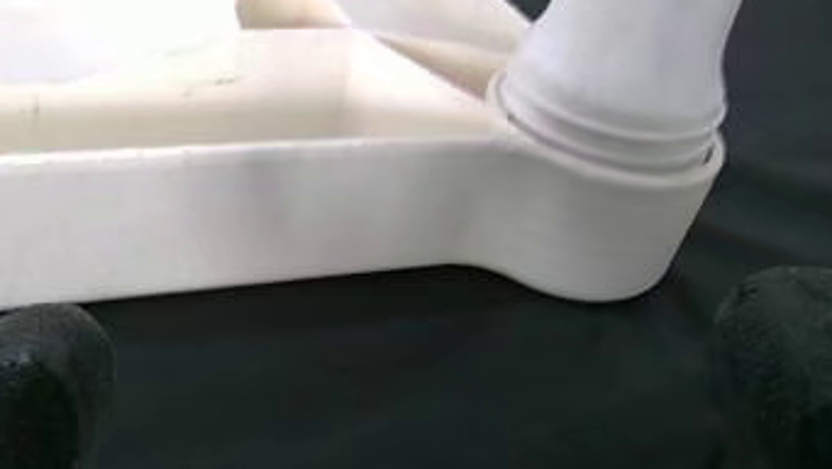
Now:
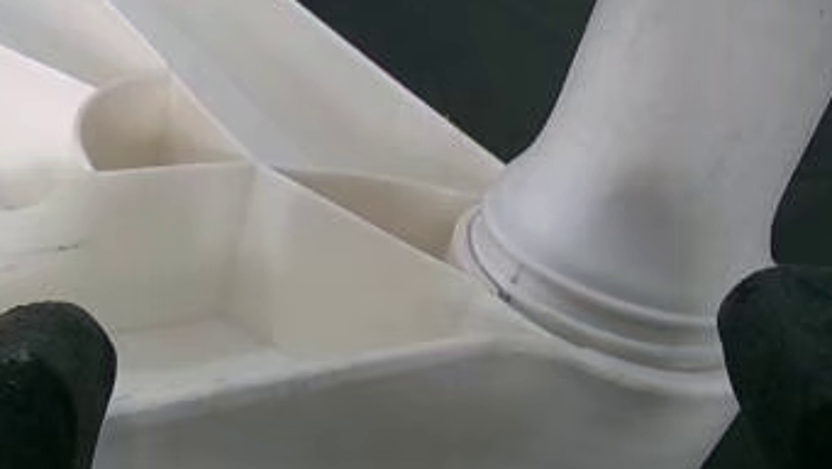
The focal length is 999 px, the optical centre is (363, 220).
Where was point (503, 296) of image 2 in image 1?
[510, 119]
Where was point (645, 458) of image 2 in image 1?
[611, 238]
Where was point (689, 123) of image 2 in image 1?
out of view
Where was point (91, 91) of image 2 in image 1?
out of view
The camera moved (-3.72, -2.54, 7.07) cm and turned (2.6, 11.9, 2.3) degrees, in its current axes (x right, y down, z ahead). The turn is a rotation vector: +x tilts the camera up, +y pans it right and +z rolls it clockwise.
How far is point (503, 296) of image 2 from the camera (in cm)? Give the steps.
In image 1: (510, 119)
Lens distortion: small
With the camera's turn undone = (510, 119) rotated by (-2.6, -11.9, -2.3) degrees = (298, 164)
Shift in x = 298 - 503 = -205 px
Pixels from centre = 298 - 363 = -65 px
Depth = (focal length * move right - pixels from centre * move ahead) / shift = (999 * (-3.72) - (-65) * 7.07) / (-205) = (-3716.28 - (-459.55)) / (-205) = -3256.73 / (-205) = 15.9 cm
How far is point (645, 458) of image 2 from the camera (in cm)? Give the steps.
In image 1: (611, 238)
Lens distortion: small
With the camera's turn undone = (611, 238) rotated by (-2.6, -11.9, -2.3) degrees = (400, 277)
Shift in x = 400 - 645 = -245 px
Pixels from centre = 400 - 363 = 37 px
Depth = (focal length * move right - pixels from centre * move ahead) / shift = (999 * (-3.72) - 37 * 7.07) / (-245) = (-3716.28 - 261.59) / (-245) = -3977.87 / (-245) = 16.2 cm
